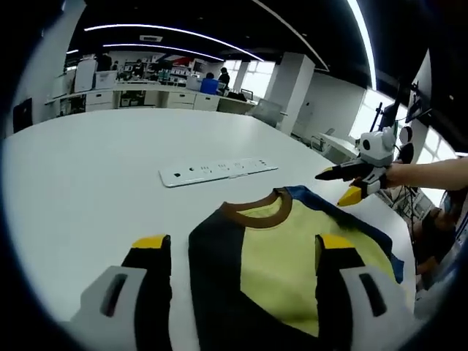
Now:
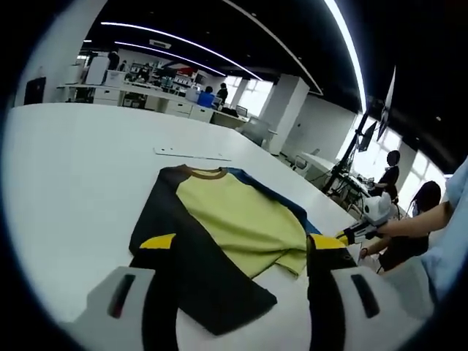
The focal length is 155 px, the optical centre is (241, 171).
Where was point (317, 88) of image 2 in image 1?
[323, 64]
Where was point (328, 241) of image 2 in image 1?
on the gripper
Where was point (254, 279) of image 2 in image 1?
out of view
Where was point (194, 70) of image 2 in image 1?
[191, 59]
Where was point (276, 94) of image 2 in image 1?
[280, 74]
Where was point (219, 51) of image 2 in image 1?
[215, 36]
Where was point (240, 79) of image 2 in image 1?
[239, 62]
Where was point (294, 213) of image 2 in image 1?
[376, 243]
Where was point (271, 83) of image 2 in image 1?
[273, 63]
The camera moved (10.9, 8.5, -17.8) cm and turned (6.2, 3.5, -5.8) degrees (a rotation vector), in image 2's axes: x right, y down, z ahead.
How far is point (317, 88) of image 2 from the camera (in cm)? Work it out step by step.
Match in image 1: (323, 64)
Lens distortion: too large to triangulate
Depth ≈ 390.9 cm
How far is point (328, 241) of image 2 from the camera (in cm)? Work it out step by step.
Match in image 1: it moves with the camera, so can't triangulate
Depth ≈ 9.0 cm
